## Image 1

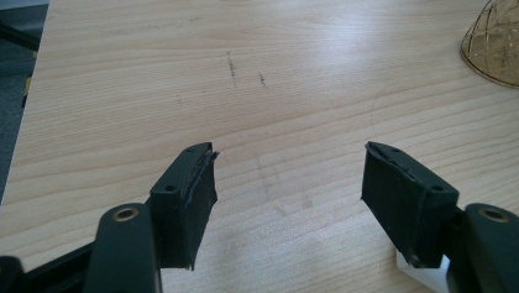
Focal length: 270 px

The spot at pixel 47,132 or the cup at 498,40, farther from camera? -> the cup at 498,40
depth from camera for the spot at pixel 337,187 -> approx. 160 millimetres
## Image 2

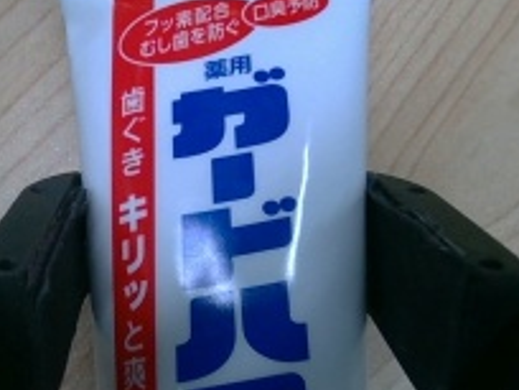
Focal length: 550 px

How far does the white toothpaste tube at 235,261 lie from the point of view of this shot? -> approx. 88 millimetres
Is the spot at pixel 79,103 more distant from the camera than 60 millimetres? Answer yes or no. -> yes
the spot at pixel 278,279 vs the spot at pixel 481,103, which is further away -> the spot at pixel 481,103
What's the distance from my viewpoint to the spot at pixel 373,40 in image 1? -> approx. 235 millimetres
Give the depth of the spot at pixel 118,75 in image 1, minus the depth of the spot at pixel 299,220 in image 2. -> 120 millimetres
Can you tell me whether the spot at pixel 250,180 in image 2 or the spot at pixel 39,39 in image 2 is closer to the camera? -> the spot at pixel 250,180 in image 2
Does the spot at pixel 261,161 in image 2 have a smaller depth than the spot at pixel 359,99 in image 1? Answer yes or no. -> yes
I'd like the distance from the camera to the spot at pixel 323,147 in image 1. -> approx. 175 millimetres
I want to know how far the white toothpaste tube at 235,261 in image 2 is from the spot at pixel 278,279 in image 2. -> approx. 7 millimetres
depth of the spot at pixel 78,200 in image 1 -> approx. 155 millimetres
